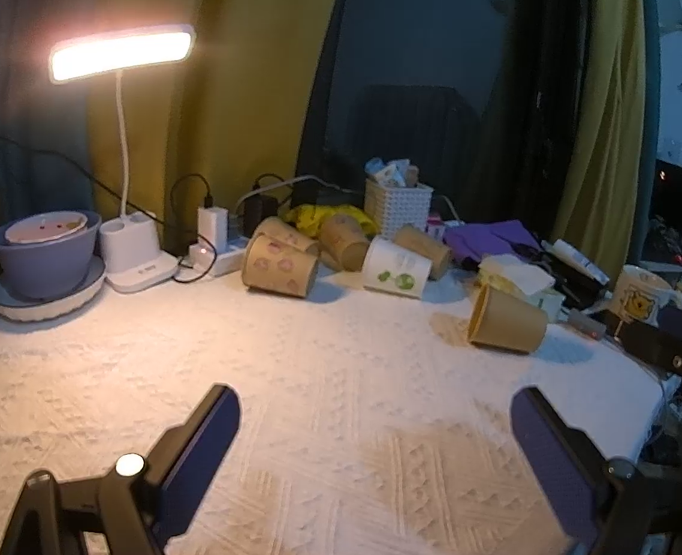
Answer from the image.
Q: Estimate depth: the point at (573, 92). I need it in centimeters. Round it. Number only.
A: 92
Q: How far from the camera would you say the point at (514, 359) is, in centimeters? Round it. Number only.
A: 37
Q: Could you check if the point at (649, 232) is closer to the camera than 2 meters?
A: yes
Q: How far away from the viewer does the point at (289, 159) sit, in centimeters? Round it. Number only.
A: 60
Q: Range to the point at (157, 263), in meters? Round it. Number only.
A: 0.48
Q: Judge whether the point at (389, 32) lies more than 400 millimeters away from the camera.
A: yes
